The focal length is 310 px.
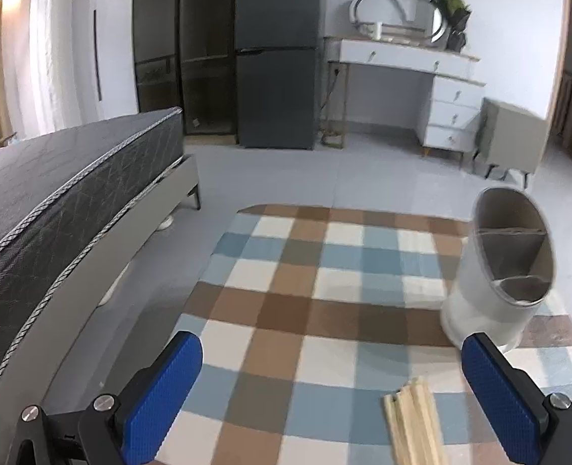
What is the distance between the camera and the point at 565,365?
0.839ft

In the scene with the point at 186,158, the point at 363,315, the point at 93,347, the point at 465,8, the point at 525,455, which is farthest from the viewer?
the point at 465,8

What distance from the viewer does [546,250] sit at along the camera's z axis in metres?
0.261

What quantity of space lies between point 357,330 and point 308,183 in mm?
1204

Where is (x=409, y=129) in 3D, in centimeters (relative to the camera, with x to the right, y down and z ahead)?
(92.1, -81.0, 216.0)

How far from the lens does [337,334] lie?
351 mm

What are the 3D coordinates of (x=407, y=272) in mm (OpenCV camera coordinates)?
(181, 58, 436)

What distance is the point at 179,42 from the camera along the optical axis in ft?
5.500

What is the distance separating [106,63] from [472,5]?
2.652 metres

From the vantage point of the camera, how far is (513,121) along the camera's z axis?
1.327m

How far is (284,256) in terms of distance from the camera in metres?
0.478

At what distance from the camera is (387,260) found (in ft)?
1.510

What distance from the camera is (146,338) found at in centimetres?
75.8

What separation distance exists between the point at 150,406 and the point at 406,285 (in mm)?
401

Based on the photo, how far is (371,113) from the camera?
217.0 cm

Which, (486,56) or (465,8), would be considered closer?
(465,8)

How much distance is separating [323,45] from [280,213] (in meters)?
1.461

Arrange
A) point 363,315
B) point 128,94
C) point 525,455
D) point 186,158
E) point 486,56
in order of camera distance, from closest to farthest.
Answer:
point 525,455 < point 363,315 < point 186,158 < point 486,56 < point 128,94

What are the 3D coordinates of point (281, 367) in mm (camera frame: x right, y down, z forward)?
(-7, 147, 317)

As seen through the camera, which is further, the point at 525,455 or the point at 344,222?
the point at 344,222

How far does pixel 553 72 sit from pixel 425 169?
1.535 m

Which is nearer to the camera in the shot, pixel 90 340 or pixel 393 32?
pixel 90 340

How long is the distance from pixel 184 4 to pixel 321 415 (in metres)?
2.187
